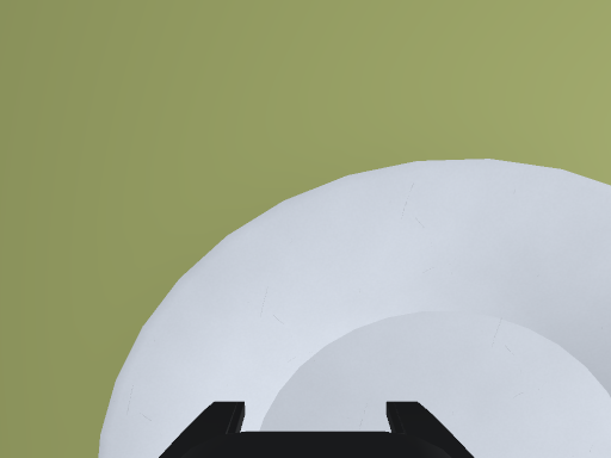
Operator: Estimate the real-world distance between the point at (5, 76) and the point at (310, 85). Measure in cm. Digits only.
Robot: 10.3
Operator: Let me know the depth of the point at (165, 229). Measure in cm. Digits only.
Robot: 15.6
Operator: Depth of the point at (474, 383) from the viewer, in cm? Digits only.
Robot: 15.3
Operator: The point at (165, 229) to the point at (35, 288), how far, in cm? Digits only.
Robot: 5.3
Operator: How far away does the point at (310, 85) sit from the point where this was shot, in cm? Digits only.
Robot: 14.7
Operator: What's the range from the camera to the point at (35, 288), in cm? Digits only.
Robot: 16.2
